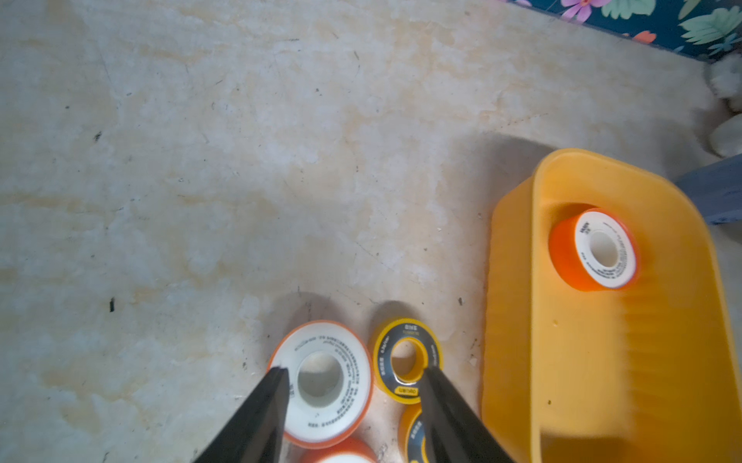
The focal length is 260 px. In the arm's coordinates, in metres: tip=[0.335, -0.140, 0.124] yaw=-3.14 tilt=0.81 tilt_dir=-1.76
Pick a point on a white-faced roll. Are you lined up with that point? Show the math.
White-faced roll: at (323, 354)
Where the gripper would land if it went straight down: (336, 352)
Error right in the image ≈ -0.007 m
Error up in the image ≈ -0.003 m
Image right, in the arm's axes = (cos(yaw), sin(yaw)) = (cos(-3.14), sin(-3.14)) = (-1.000, -0.002)
Image up, in the arm's axes = (-sin(yaw), cos(yaw)) = (0.002, -1.000)
Move = error right × image right + error up × image up = -0.007 × (-1.000, -0.002) + (-0.003) × (0.002, -1.000) = (0.007, 0.003) m
Goal = tip + move = (0.335, -0.140) + (0.007, 0.003) = (0.342, -0.137) m
Distance to move = √(0.007² + 0.003²) = 0.008 m
Lined up (within 0.02 m)? 0.008 < 0.02, so yes
